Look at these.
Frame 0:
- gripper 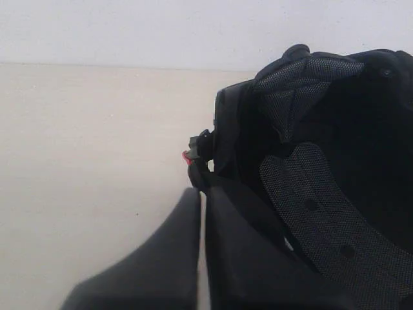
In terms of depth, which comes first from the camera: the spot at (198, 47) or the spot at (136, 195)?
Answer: spot at (136, 195)
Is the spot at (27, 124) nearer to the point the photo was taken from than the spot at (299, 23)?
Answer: Yes
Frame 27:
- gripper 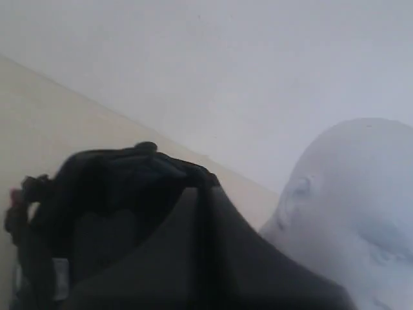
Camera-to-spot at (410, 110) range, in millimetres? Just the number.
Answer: 796
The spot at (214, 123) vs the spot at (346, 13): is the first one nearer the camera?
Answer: No
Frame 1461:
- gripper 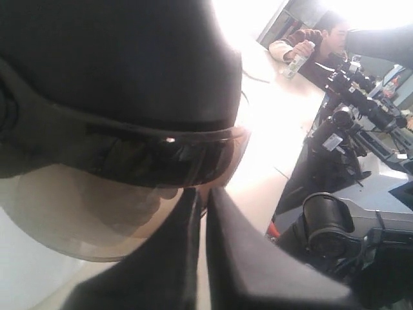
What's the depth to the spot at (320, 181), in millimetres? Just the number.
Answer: 1261
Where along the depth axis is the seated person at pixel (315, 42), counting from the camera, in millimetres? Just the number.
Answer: 1776
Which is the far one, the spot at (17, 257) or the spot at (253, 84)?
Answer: spot at (253, 84)
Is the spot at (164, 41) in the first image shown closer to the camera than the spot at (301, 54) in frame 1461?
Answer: Yes
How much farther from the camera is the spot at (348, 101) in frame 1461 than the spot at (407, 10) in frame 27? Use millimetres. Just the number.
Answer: 383
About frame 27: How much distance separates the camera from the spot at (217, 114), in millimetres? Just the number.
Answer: 775
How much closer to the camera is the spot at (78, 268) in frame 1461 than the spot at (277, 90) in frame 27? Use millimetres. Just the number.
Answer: 340
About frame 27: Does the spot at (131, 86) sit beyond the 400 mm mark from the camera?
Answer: Yes
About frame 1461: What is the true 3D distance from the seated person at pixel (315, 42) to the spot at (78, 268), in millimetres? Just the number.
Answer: 1725
